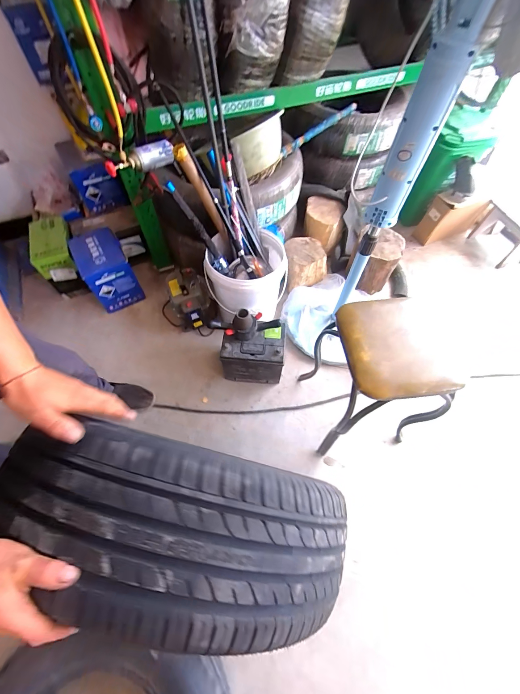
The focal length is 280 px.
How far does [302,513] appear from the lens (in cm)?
40.2

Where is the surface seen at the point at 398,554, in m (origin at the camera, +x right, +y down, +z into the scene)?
(0.440, 0.662, 0.907)

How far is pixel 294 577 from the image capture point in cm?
37.0

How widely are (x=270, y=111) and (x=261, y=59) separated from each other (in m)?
0.169

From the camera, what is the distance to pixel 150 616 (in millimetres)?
302

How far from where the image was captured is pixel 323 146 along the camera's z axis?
1.313m

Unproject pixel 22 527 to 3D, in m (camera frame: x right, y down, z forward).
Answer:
(-0.285, 0.216, 0.339)

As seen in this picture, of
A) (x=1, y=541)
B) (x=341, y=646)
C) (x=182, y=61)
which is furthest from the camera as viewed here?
(x=182, y=61)

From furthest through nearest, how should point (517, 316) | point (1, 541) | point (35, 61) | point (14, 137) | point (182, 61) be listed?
point (517, 316) → point (14, 137) → point (35, 61) → point (182, 61) → point (1, 541)

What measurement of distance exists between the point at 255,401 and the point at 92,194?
117.9 centimetres

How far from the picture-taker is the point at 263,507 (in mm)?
371

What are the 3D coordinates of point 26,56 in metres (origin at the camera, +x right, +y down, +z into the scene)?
(-0.819, -1.019, 0.999)

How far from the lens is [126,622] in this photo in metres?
0.300

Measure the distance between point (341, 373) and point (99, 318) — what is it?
1107 mm

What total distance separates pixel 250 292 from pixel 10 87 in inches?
47.48

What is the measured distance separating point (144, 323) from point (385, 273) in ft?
3.623

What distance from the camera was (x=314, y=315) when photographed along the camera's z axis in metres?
1.254

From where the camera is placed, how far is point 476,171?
1415 millimetres

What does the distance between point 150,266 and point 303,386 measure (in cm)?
95.0

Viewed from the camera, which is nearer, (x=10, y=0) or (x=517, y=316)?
(x=10, y=0)

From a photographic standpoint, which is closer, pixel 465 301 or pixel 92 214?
pixel 92 214

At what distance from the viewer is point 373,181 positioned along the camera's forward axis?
1.450 m

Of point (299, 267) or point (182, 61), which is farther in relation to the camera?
point (299, 267)
